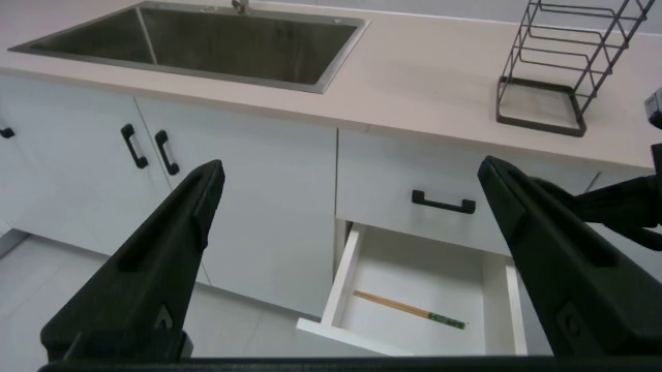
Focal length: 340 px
| depth of point <239, 309> | 42 inches |
| point <394, 102> distance to camera | 22 inches |
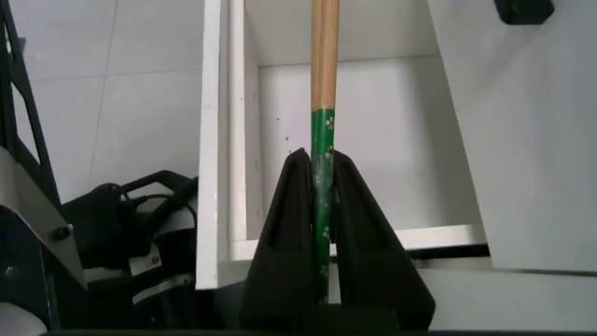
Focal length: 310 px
| depth of point <354, 46> | 18 inches |
| point <482, 129> distance to camera | 9 inches |
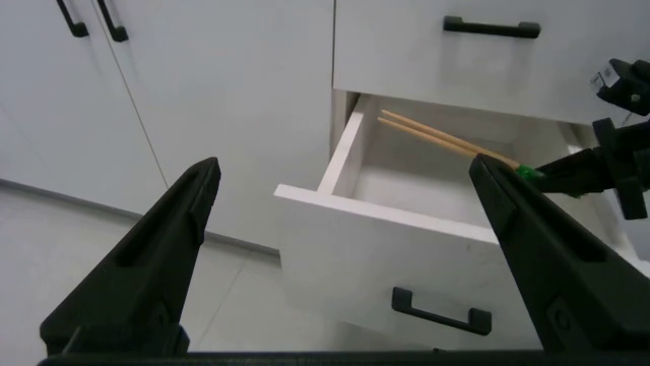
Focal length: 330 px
| depth of point <447, 224> | 12 inches |
| point <417, 46> distance to camera | 17 inches |
